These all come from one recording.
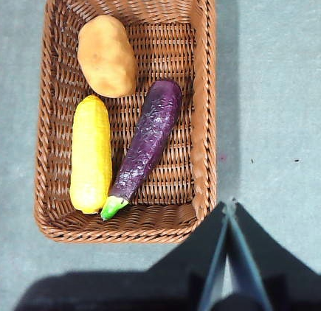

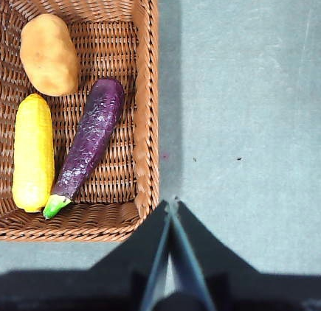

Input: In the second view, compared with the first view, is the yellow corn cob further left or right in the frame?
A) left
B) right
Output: A
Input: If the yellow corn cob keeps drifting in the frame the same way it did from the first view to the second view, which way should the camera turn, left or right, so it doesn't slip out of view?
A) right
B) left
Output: B
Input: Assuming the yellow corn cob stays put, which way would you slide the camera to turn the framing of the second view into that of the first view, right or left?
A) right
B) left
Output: B
